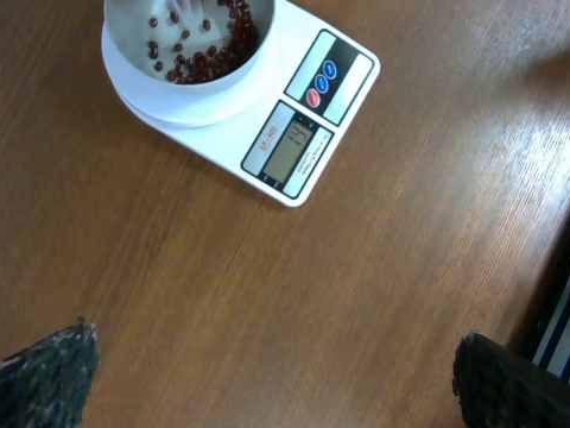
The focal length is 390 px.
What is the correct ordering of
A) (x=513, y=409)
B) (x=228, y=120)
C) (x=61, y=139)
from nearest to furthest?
(x=513, y=409) → (x=228, y=120) → (x=61, y=139)

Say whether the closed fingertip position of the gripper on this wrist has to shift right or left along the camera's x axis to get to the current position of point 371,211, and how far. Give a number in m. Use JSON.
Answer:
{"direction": "right", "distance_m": 0.078}

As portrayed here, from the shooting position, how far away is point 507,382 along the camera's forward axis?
0.08 meters

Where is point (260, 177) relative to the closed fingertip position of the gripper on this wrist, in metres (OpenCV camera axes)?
(-0.019, -0.064, 0.229)

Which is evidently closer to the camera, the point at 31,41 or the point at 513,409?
the point at 513,409

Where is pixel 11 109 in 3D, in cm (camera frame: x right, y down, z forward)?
(-25.0, -9.5, 34.7)

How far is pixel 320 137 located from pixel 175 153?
13.0 centimetres

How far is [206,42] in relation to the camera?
0.31 m

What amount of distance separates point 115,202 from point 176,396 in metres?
0.18

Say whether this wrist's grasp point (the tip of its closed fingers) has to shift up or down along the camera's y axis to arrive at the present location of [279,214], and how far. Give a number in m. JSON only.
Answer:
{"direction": "up", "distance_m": 0.033}

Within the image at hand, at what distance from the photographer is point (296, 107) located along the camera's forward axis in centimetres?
32.9

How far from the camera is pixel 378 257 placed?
340mm

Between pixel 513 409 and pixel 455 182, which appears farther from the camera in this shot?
pixel 455 182

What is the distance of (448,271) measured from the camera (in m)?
0.34

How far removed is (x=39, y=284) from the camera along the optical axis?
335 mm

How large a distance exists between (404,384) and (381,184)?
0.17m

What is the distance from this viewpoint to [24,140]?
1.132 feet

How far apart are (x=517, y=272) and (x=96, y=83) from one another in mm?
415

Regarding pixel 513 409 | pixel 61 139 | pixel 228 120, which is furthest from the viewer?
pixel 61 139

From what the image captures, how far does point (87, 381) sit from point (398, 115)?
0.33m

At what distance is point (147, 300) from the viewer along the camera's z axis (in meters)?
0.34

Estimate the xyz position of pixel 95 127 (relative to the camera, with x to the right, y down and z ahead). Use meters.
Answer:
(-0.172, -0.078, 0.346)

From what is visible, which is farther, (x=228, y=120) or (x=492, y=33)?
(x=492, y=33)

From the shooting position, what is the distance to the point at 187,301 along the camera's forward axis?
13.20 inches

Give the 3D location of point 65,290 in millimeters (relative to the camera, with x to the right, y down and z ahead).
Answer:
(-193, 67, 335)

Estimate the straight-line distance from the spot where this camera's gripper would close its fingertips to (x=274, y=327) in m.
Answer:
0.25

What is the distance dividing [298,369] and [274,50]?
27.3 centimetres
